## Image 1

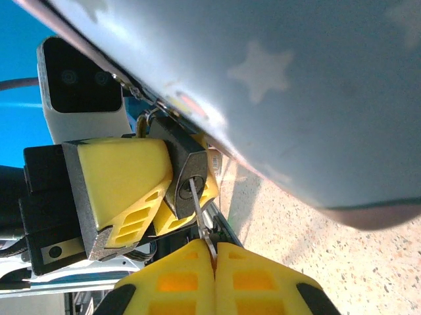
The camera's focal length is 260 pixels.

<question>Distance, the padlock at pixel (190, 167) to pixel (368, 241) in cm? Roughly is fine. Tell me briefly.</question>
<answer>I get 15 centimetres.</answer>
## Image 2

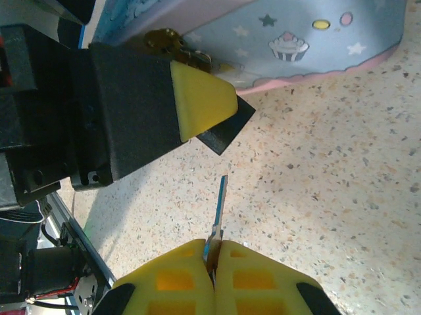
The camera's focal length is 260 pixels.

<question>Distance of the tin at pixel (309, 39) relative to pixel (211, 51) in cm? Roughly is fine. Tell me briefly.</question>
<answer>4 centimetres</answer>
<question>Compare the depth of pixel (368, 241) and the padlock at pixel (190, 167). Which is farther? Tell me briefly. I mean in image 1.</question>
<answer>It's pixel (368, 241).</answer>
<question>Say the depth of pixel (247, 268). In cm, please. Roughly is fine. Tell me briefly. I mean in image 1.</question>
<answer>Estimated at 7 centimetres.</answer>
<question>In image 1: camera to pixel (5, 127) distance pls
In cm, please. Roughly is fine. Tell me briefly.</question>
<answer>Approximately 68 centimetres.</answer>
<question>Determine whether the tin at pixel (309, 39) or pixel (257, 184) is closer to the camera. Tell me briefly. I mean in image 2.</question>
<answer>the tin at pixel (309, 39)</answer>
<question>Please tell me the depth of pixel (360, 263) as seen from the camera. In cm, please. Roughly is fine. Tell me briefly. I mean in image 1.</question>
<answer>It's roughly 18 centimetres from the lens.</answer>
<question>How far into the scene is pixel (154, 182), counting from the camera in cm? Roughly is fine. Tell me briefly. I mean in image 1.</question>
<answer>Its depth is about 9 centimetres.</answer>
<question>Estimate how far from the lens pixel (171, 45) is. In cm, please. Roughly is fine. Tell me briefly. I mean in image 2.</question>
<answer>12 centimetres.</answer>
